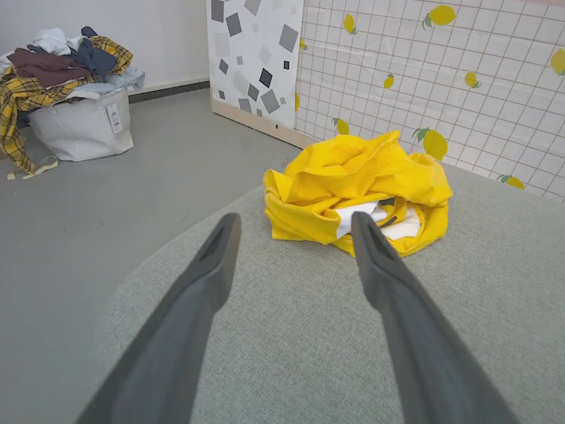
How much more distant from the viewpoint is the spot at pixel (485, 52) than the spot at pixel (121, 317)? About 487 mm.
Say the depth of the garment at pixel (359, 190). About 289 mm.
So how far away from us is the spot at pixel (518, 287) in this picture? About 258 mm.
What depth would a depth sensor at the camera report for the spot at pixel (151, 398)? About 53 mm.
